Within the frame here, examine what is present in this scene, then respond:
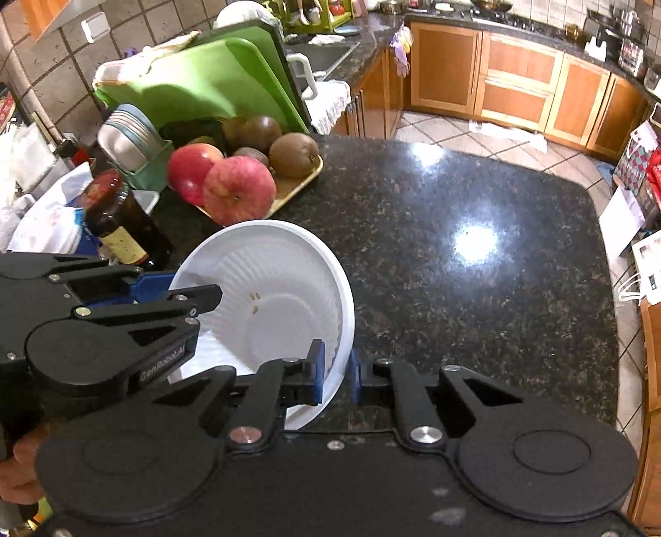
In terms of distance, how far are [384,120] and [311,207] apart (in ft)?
4.732

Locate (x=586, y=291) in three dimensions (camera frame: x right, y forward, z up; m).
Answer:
(0.265, 0.248, -0.020)

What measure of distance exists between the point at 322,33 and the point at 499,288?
1.576 meters

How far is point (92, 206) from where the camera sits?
0.231m

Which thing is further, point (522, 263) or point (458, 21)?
point (458, 21)

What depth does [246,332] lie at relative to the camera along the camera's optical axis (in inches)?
7.85

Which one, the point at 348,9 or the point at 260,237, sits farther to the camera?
the point at 348,9

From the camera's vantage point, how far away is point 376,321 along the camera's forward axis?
0.268 meters

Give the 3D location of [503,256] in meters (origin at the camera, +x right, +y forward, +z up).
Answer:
(0.171, 0.285, 0.016)

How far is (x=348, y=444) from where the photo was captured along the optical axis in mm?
55

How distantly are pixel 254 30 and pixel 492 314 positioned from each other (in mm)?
517

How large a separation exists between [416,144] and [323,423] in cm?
36.3

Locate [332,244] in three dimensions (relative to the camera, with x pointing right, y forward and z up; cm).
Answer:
(-0.5, 31.9, 2.8)

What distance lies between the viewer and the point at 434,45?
1617 mm

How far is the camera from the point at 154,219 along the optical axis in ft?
1.269

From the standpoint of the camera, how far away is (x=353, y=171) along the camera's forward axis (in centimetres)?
37.7

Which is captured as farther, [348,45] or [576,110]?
[576,110]

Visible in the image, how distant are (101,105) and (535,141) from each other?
257.4 cm

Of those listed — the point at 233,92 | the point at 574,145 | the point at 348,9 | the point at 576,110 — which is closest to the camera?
the point at 233,92

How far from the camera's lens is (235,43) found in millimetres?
294

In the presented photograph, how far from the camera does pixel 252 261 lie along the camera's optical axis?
0.624 feet

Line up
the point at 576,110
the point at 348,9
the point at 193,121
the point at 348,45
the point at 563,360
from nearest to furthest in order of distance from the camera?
the point at 563,360
the point at 193,121
the point at 348,45
the point at 348,9
the point at 576,110

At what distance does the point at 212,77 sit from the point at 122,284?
14.48 inches
